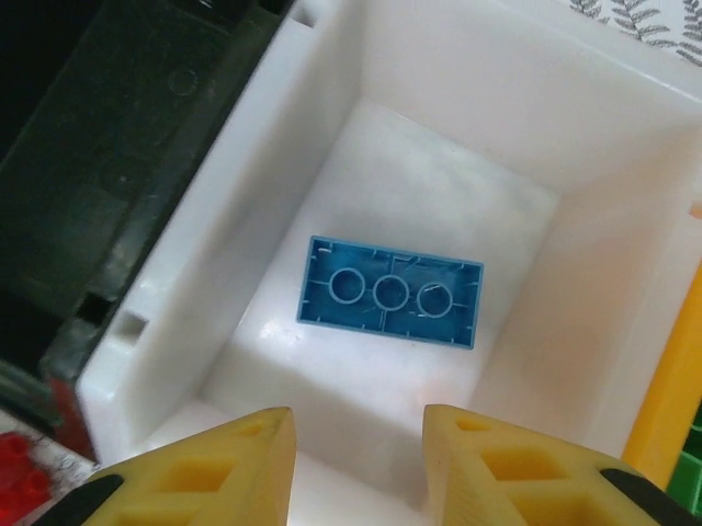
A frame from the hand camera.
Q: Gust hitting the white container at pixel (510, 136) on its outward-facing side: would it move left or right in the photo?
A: Left.
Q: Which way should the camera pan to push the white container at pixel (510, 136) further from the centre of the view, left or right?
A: Left.
